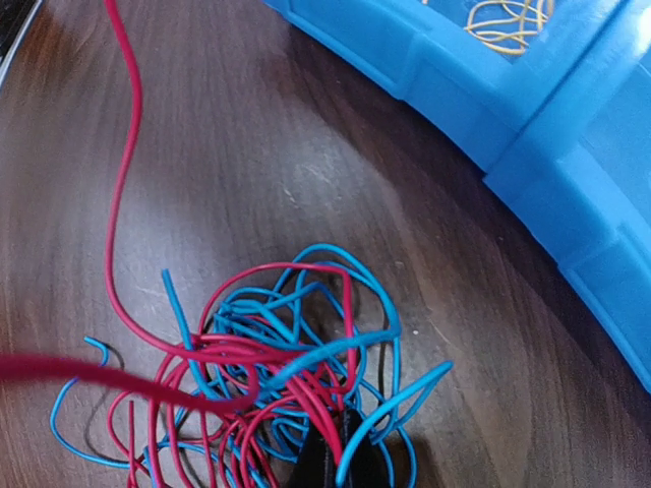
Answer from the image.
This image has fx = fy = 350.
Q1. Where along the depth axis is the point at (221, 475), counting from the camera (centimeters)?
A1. 10 centimeters

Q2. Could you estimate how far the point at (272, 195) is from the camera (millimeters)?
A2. 134 millimeters

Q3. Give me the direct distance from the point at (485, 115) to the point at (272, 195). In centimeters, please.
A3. 8 centimeters

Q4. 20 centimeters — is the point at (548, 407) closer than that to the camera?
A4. yep

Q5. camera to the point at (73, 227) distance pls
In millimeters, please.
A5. 131 millimeters

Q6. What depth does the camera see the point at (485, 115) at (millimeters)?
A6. 90 millimeters

